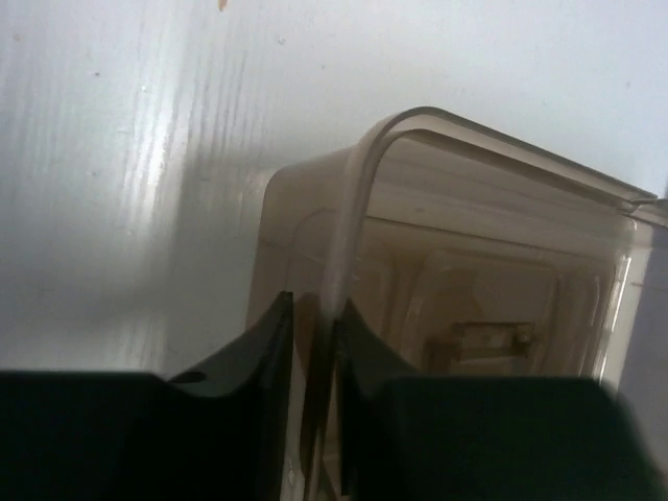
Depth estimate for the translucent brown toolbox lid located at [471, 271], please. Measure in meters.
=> 0.275 m
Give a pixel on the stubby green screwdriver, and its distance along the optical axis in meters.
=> stubby green screwdriver not visible
